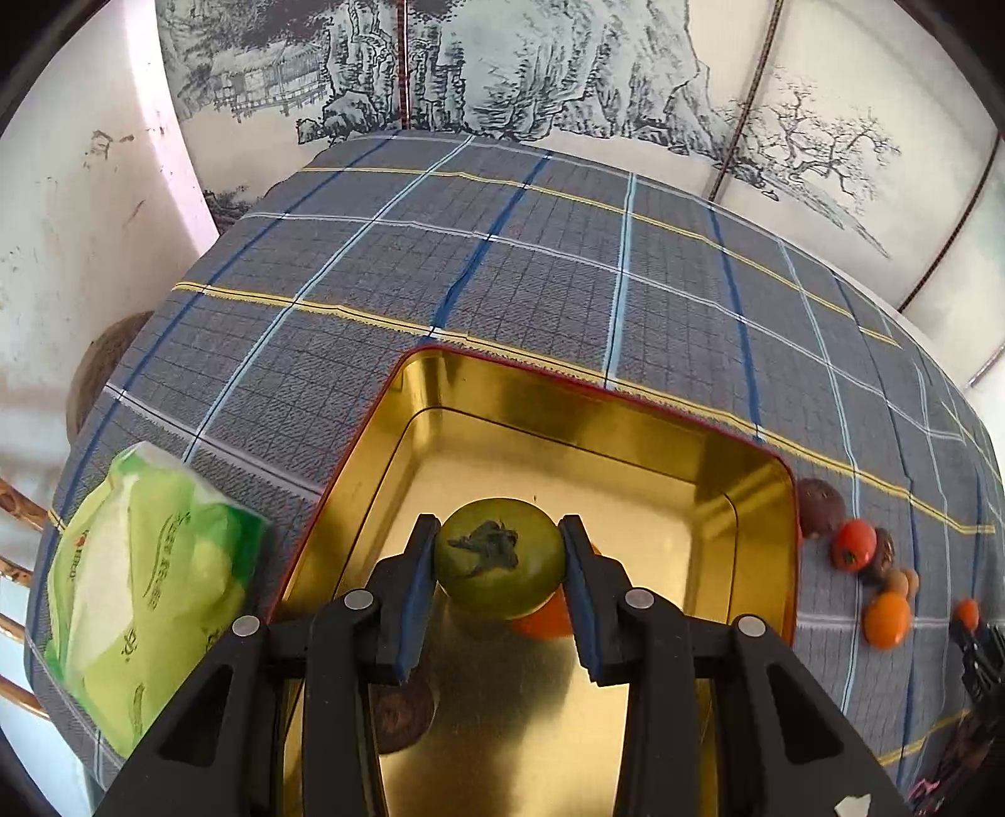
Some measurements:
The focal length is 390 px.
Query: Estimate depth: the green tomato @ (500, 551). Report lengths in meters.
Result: 0.091 m
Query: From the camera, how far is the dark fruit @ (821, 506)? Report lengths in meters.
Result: 0.151 m
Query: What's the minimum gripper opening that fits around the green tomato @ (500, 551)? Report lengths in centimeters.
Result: 3.3 cm
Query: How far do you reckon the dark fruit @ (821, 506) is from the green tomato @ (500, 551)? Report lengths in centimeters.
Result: 18.2 cm
